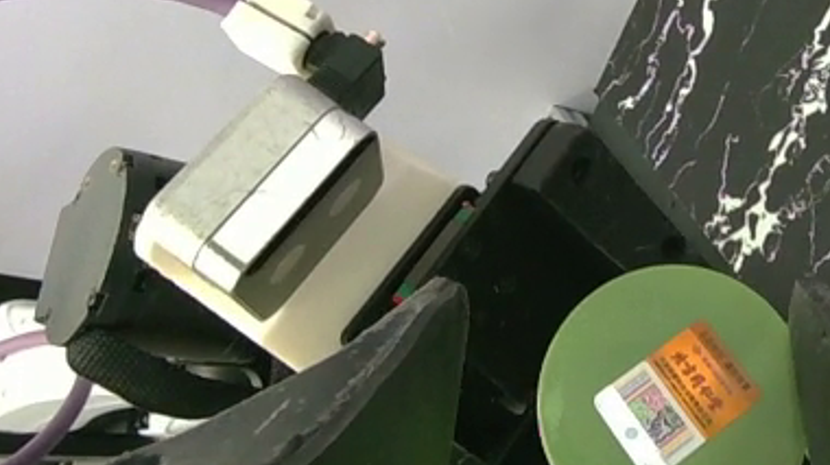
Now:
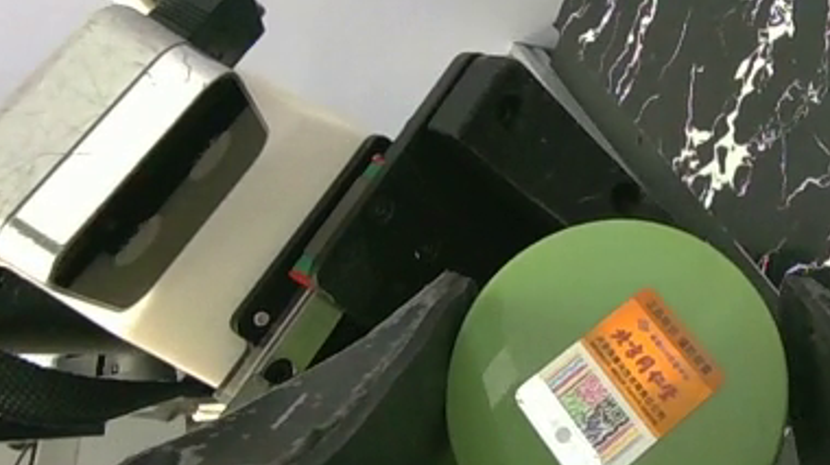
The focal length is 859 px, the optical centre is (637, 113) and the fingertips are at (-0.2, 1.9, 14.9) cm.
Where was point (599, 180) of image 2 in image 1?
[653, 232]
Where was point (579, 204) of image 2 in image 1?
[636, 252]
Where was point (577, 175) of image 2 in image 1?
[635, 228]
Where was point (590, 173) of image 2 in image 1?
[646, 227]
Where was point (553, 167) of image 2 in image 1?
[615, 220]
